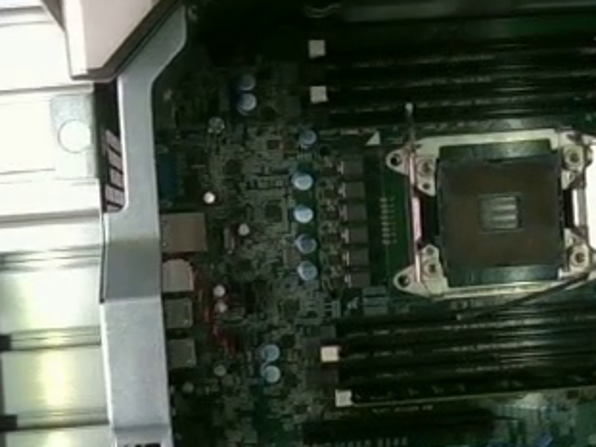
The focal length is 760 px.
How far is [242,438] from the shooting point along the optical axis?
0.35m

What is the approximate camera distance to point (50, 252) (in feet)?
1.18

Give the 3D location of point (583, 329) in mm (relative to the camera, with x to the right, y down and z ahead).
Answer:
(133, 50, 364)

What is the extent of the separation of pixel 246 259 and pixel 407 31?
12.8 cm

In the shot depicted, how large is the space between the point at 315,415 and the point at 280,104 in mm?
145

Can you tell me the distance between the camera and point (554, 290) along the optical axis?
0.36 meters

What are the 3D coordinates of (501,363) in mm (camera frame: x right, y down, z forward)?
(95, 66, 360)

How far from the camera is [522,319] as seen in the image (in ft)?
1.19

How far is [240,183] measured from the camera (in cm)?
35.1

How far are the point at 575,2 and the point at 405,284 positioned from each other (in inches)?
5.85

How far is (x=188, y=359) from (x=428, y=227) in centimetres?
12.6

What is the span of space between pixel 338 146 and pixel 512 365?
0.13 m

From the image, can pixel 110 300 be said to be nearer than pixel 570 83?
Yes

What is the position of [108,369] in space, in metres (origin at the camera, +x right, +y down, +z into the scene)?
(-0.051, 0.039, 0.197)

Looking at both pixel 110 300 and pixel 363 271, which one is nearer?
pixel 110 300

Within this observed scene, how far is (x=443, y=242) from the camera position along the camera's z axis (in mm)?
358

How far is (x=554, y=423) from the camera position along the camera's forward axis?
0.36 metres

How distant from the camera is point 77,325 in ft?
1.18

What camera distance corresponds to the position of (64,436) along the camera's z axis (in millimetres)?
359

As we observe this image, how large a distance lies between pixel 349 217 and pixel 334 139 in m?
0.04

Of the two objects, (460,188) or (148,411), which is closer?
(148,411)
